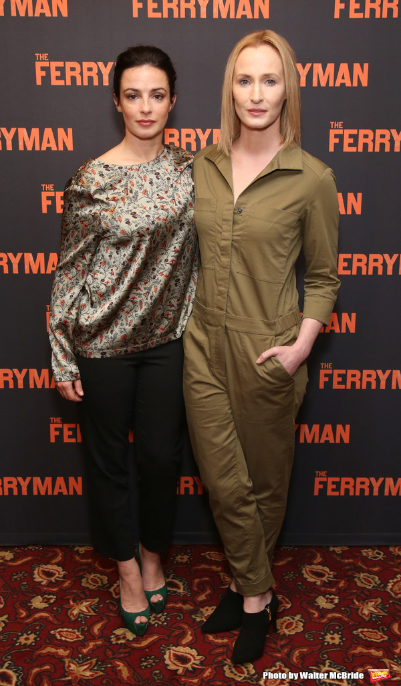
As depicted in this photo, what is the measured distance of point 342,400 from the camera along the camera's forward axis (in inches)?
96.4

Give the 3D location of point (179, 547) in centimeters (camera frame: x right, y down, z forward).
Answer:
(-9, 89, 254)

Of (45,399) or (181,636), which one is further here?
(45,399)

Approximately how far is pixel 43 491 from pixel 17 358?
596 millimetres

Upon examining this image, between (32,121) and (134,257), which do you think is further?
(32,121)

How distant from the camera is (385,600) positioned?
7.20 ft

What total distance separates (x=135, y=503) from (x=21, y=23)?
1.94 meters

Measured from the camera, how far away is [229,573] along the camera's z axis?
93.0 inches

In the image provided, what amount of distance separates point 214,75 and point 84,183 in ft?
2.47

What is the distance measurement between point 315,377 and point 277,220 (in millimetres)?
865

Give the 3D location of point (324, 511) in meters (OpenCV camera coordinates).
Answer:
(0.54, 0.73, 2.55)

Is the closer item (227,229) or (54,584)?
(227,229)

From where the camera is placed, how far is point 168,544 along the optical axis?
2.14m

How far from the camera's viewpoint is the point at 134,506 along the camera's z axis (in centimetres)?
254

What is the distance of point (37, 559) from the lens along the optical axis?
246 cm

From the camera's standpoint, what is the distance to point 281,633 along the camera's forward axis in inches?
79.5

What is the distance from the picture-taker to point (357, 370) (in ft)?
7.94

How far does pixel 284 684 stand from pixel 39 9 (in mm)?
2438

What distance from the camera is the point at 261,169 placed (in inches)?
72.2

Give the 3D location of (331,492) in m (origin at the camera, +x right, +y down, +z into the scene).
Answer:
(0.57, 0.65, 2.54)

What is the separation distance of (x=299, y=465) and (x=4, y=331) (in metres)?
1.35
